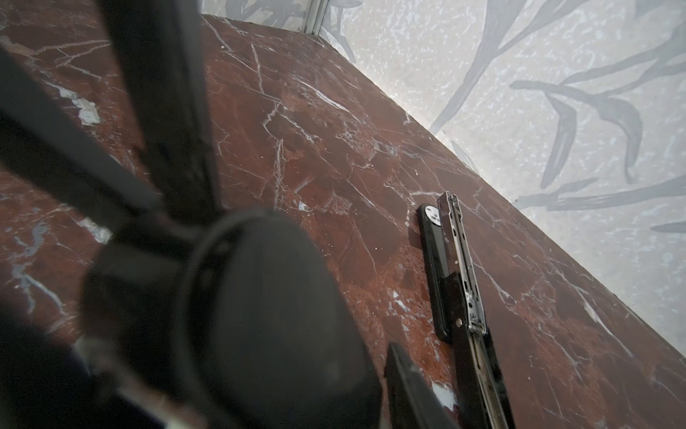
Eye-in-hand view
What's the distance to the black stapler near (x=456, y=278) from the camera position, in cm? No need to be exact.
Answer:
21 cm
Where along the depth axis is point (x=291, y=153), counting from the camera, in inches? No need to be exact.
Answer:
10 in
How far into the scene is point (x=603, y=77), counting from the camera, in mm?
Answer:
337 mm
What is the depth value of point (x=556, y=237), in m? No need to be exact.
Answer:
0.41 m
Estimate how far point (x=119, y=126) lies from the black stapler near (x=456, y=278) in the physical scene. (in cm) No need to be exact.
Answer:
30 cm
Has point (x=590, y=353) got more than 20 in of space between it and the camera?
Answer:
no
